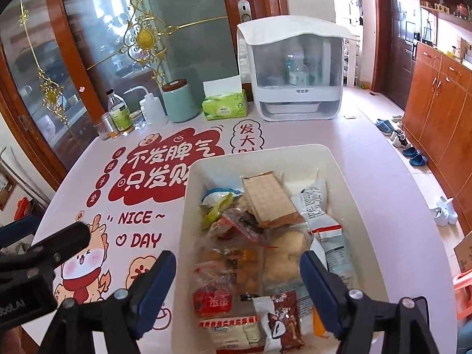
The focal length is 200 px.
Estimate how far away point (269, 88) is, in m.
0.450
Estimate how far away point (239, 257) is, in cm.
26.3
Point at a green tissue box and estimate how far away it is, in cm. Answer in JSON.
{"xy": [225, 104], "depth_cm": 55.5}
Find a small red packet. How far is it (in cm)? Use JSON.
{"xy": [212, 301], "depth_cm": 21.3}
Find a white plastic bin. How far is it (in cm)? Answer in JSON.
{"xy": [342, 185], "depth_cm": 27.1}
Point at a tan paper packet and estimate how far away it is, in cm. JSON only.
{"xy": [269, 199], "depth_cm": 30.3}
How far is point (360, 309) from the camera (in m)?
0.063
